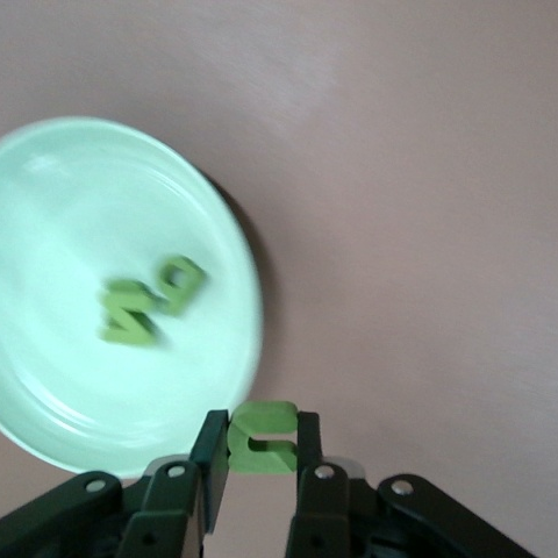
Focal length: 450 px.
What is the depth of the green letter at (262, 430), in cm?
15.2
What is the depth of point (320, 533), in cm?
8.8
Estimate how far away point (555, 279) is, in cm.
22.3
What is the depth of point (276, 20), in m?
0.230
